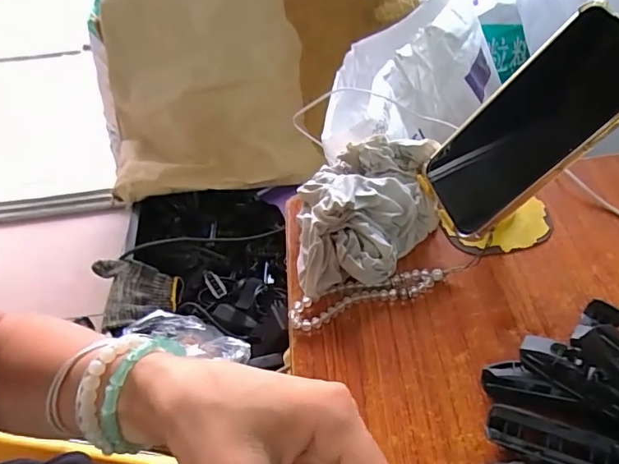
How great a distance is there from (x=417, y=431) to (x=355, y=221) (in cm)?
14.5

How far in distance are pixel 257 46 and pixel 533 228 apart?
2.188 ft

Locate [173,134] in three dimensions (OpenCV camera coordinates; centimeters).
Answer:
(-24.9, -18.6, 90.6)

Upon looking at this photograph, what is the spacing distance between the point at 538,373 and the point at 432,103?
0.496 m

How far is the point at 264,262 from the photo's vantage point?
80.3 cm

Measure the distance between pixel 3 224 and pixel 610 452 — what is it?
1.506 m

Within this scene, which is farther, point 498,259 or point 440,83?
point 440,83

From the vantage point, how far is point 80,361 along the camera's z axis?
28.0cm

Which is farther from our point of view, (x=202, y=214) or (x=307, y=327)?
(x=202, y=214)

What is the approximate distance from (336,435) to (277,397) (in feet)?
0.091

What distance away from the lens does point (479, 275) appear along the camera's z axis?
1.120ft

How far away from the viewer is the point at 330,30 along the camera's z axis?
2.843 feet

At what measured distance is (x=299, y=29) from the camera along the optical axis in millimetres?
855

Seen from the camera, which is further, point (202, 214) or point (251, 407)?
point (202, 214)

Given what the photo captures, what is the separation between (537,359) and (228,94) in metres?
0.744

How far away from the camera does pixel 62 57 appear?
2.127 m

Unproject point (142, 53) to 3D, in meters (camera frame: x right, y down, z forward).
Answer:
(-0.305, -0.335, 0.898)

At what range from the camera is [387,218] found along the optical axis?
13.80 inches

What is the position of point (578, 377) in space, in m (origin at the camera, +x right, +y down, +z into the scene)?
(0.151, 0.082, 0.248)

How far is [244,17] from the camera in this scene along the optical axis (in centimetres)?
84.7

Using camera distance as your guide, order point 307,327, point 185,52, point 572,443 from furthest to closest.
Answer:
point 185,52
point 307,327
point 572,443

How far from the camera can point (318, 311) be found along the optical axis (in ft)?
1.110

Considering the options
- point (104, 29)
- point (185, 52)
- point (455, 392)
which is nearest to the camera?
point (455, 392)
